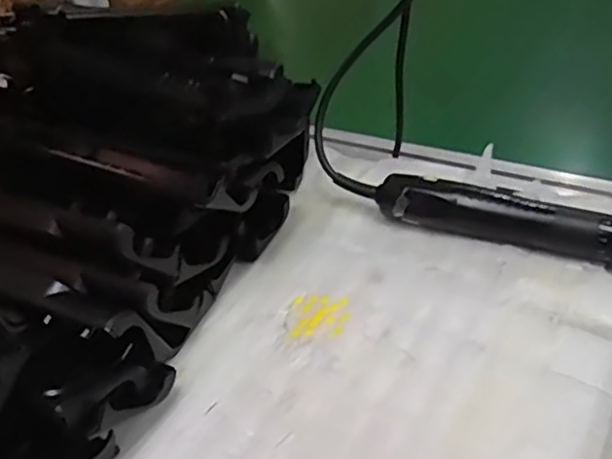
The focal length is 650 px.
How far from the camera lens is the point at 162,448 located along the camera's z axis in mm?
394

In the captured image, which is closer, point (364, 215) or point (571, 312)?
point (571, 312)

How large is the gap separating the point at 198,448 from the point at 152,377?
0.05 metres

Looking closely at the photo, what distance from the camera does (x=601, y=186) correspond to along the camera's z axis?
21.27 inches

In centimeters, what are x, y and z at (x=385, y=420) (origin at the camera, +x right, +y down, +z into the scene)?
(4.8, 11.4, 38.6)

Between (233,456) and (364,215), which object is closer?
(233,456)

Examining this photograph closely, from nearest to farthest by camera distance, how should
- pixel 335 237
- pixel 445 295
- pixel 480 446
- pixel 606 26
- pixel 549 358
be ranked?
pixel 480 446 < pixel 549 358 < pixel 445 295 < pixel 335 237 < pixel 606 26

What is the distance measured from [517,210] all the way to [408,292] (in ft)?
0.34

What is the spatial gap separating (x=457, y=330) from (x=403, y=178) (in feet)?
0.48

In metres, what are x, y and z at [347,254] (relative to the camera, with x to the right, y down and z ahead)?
(0.033, 0.019, 0.506)

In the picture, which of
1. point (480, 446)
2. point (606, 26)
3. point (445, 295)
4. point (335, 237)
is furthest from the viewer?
point (606, 26)

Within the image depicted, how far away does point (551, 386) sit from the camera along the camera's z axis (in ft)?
1.29

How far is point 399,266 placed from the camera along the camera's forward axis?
0.49 m

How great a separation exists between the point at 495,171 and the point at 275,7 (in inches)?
37.39

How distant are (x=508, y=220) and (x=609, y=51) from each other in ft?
3.05

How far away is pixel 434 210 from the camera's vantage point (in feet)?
1.65

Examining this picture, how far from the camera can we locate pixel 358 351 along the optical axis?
432 mm

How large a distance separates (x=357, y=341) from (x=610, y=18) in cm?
98.3

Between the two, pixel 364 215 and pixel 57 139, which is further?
pixel 364 215

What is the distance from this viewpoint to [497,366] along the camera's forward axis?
408mm

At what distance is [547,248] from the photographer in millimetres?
473

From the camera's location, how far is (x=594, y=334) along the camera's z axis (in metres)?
0.42

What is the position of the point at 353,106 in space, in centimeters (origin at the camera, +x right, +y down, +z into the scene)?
(10.2, -26.4, 138.8)
